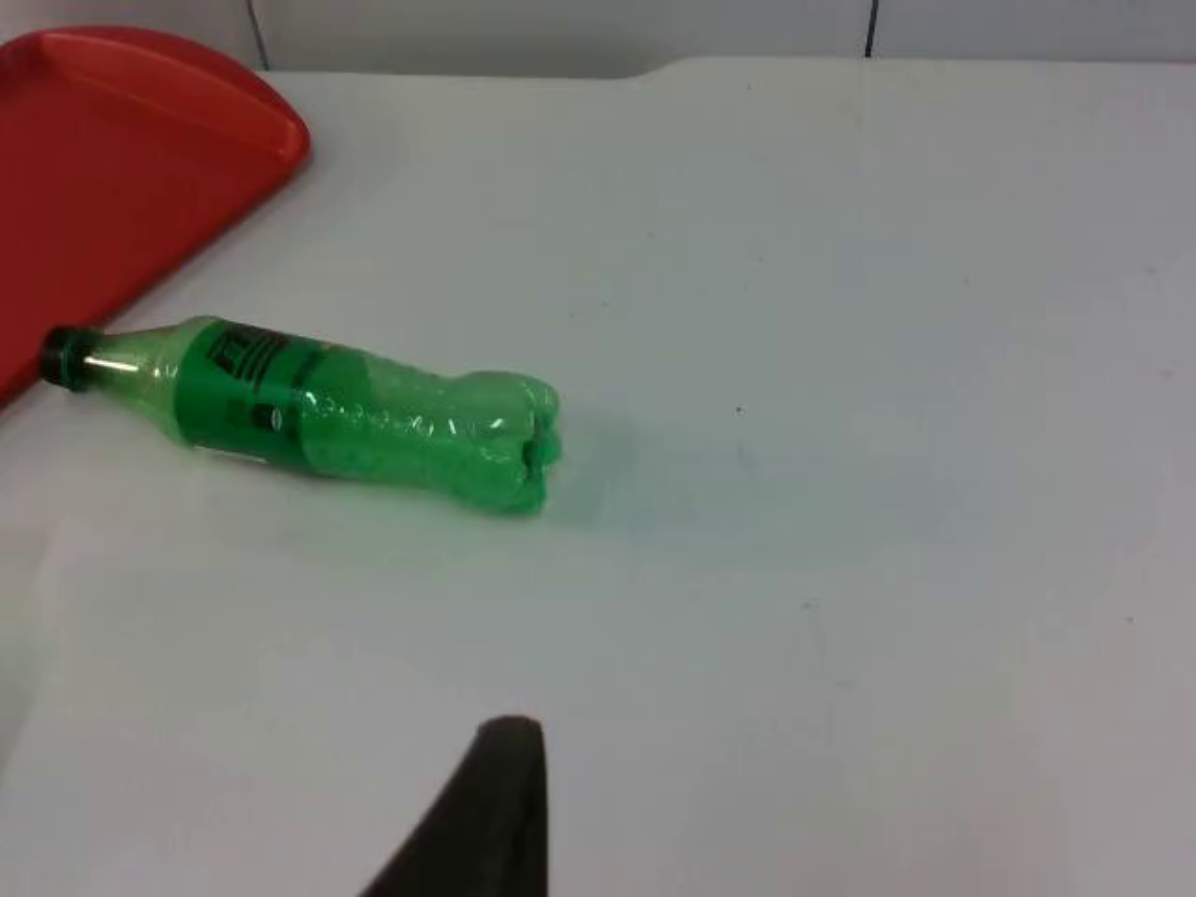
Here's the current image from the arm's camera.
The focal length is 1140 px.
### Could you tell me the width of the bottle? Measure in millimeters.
55 mm

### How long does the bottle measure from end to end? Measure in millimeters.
237 mm

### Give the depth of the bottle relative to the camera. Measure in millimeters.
467 mm

